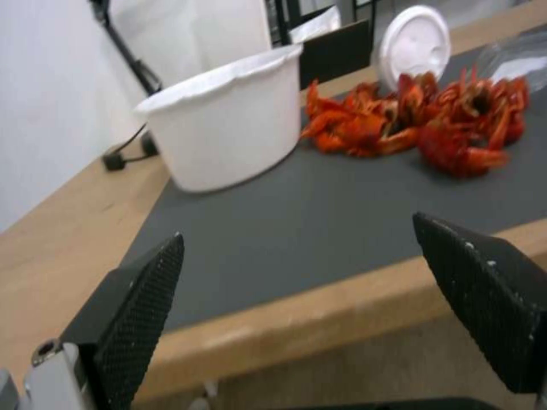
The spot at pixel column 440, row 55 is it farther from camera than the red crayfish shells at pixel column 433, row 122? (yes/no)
yes

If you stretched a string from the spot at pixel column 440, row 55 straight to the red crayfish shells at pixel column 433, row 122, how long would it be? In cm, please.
about 17.5 cm

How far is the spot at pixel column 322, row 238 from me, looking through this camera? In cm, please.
about 21.8 cm

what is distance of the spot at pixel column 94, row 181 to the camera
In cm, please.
about 55.9 cm

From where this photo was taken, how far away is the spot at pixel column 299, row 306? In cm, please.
about 17.5 cm

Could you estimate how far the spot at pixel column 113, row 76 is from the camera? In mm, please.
about 741 mm

